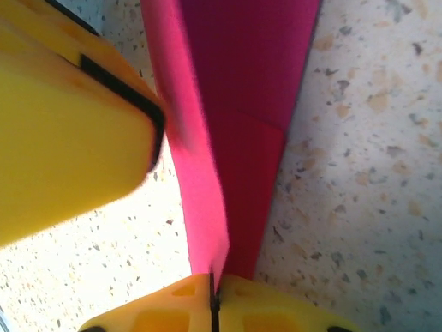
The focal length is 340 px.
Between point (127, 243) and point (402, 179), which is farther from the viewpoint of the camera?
point (127, 243)

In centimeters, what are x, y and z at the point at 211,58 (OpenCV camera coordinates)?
(-0.2, -2.5, 7.8)

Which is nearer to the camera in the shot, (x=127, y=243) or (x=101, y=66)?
(x=101, y=66)

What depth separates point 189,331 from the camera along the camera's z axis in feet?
0.203

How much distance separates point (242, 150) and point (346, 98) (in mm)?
26

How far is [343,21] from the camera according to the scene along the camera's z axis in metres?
0.067

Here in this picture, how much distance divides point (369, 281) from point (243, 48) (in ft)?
0.195

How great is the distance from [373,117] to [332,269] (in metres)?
0.036

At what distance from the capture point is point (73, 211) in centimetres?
5.5

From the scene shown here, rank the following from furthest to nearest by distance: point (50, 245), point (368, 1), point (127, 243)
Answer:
point (50, 245)
point (127, 243)
point (368, 1)

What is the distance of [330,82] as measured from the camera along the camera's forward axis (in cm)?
7.1

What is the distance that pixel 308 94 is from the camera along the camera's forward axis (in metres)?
0.074

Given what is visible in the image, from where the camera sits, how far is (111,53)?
8.1 centimetres

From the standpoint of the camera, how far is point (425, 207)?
6.6 centimetres

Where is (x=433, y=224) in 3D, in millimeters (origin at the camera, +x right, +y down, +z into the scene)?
(41, 11, 65)

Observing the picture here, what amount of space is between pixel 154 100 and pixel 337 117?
3.9 cm

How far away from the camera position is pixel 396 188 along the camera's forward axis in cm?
6.8
